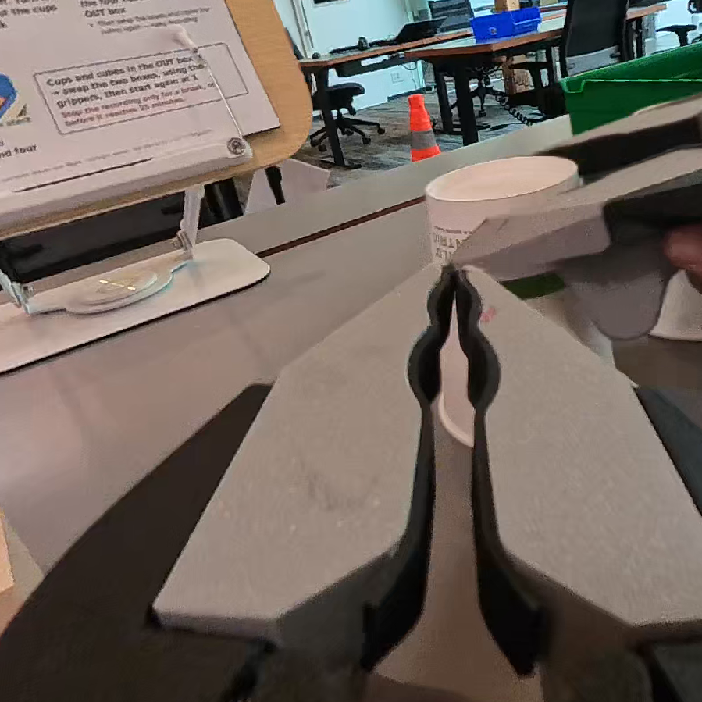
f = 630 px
range to the surface at (564, 643) = 0.07 metres
distance camera to the surface at (622, 457) = 0.08 metres
the surface at (471, 671) depth estimate = 0.19 metres
